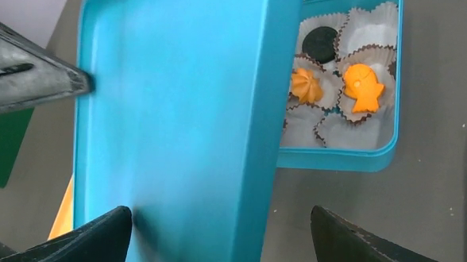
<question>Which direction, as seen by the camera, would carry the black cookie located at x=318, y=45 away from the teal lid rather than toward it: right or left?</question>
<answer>Right</answer>
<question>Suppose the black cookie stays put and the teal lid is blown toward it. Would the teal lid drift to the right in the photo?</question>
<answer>Yes</answer>
